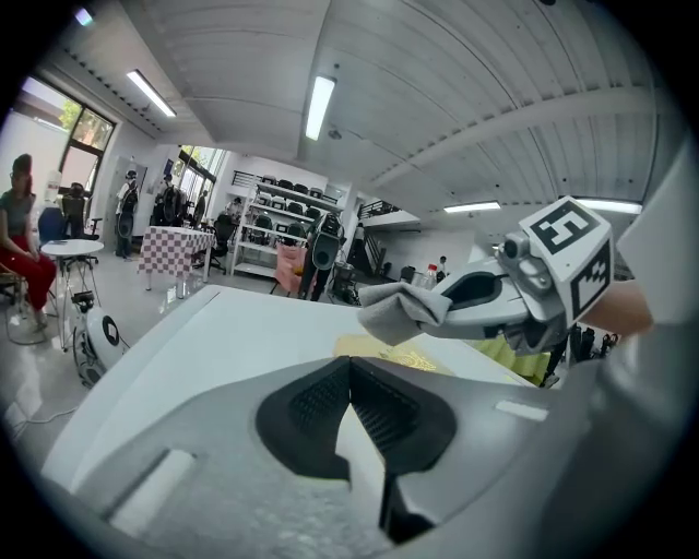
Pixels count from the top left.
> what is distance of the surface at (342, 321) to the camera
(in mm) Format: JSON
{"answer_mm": 464}
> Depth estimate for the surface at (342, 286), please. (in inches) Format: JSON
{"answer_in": 151.4}
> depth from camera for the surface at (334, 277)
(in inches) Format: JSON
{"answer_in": 155.4}
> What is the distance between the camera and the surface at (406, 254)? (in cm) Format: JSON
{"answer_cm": 557.0}
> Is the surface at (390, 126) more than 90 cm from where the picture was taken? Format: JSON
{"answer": true}
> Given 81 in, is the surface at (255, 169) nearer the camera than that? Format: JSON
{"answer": false}
